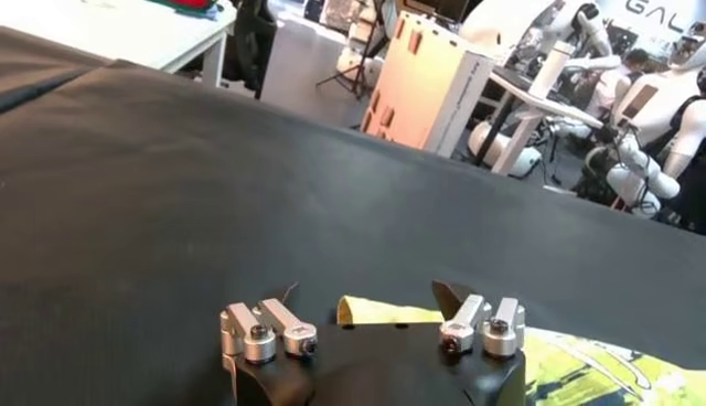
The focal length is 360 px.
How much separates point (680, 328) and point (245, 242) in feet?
1.444

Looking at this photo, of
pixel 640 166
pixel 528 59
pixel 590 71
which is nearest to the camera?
pixel 640 166

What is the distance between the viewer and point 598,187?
2054mm

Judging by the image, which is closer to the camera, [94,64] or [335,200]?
[335,200]

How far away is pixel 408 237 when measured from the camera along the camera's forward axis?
1.108 ft

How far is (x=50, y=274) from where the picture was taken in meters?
0.197

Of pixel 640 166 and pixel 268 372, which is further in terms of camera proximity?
pixel 640 166

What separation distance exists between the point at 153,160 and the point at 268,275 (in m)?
0.151

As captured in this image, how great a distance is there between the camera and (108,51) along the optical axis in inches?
17.76

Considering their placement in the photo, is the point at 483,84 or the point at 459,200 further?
the point at 483,84

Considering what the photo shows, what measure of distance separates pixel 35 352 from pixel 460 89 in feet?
3.679

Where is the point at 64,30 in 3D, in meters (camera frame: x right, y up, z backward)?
(-0.371, 0.223, -0.462)

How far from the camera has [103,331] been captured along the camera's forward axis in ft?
0.601

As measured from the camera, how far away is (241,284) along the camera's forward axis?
9.26 inches

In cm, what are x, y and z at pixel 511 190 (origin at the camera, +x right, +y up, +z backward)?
(22.3, 1.9, -51.1)

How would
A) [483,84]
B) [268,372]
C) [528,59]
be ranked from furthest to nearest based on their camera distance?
[528,59] → [483,84] → [268,372]

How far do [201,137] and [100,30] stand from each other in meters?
0.303

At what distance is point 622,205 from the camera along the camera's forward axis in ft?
6.380

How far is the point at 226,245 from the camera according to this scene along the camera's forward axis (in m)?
0.257

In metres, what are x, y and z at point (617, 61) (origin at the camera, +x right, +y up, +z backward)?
(1.711, 0.925, -2.328)

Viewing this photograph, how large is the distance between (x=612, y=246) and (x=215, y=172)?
19.61 inches

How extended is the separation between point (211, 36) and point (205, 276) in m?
0.686

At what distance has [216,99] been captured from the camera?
1.413 ft
